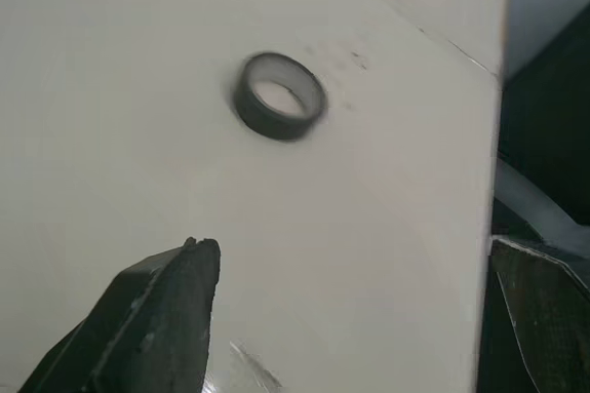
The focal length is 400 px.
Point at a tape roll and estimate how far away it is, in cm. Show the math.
Position in the image: (274, 68)
Opposite edges: (239, 78), (319, 118)
Size in the image = √((319 - 239)² + (118 - 78)²) = 89 px
True size ≈ 4.8 cm
Depth = focal length · true size / size in the image = 400 · 4.8 / 89 = 21.6 cm
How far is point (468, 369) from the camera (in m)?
0.207
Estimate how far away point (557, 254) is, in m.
0.077
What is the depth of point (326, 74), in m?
0.276
